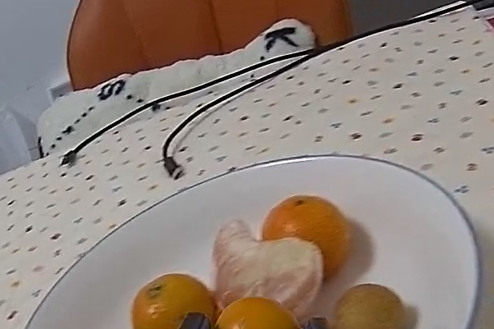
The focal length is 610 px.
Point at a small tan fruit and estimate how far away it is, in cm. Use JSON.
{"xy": [368, 313], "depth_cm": 22.7}
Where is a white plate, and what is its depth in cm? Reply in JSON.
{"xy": [413, 242], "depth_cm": 26.1}
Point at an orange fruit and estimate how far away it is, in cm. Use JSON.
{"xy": [167, 298], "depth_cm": 26.0}
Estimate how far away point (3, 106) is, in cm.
182.9
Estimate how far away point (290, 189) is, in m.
0.318
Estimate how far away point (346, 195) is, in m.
0.300
